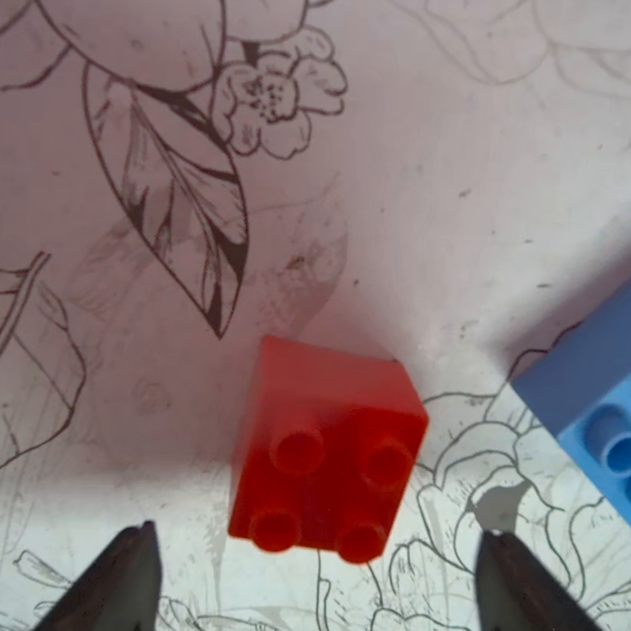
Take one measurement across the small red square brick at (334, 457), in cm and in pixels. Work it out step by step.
Real size ≈ 3.1 cm
Edges: (240, 438), (411, 473)
Apparent size = √((411 - 240)² + (473 - 438)²) = 175 px
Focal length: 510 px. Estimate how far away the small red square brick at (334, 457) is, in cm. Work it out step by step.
Distance = focal length × real size / apparent size = 510 × 3.1 / 175 = 9.0 cm
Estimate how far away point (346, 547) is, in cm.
9.4
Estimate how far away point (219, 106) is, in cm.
9.2
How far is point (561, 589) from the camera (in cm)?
7.4
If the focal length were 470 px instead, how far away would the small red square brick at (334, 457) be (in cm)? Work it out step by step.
Distance = focal length × real size / apparent size = 470 × 3.1 / 175 = 8.3 cm
